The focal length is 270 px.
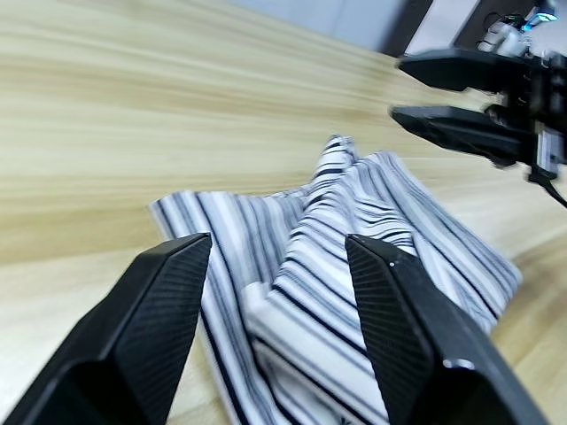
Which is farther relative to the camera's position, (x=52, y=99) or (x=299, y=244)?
(x=52, y=99)

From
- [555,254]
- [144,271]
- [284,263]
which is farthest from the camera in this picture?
[555,254]

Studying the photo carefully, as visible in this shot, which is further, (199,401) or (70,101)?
(70,101)

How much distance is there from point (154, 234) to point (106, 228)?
23 millimetres

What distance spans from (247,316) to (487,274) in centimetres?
18.1

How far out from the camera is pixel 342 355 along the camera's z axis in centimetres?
11.4

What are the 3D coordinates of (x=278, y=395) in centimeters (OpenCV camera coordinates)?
(-0.3, 7.2, 11.4)

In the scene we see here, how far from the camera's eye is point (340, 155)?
0.201 m

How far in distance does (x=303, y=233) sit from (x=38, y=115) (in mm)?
200

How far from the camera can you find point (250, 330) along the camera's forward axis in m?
0.121

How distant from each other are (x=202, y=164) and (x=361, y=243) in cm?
16.1

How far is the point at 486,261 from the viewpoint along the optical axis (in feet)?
0.668

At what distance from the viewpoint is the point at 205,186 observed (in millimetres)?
193

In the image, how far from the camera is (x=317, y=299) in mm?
125

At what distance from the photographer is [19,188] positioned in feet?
0.463

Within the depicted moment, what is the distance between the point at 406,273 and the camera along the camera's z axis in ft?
0.215

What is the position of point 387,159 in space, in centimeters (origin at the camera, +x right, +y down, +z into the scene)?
(8.6, -5.7, 22.6)

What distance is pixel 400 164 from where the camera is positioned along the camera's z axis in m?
0.237

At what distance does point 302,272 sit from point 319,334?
2.9cm

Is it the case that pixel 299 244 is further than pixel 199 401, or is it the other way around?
pixel 299 244

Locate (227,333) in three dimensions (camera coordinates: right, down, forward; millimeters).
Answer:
(-26, 48, 120)

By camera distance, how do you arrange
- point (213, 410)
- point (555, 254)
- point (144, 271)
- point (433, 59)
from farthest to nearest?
point (555, 254) > point (433, 59) > point (213, 410) > point (144, 271)

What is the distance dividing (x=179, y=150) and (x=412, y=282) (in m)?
0.200
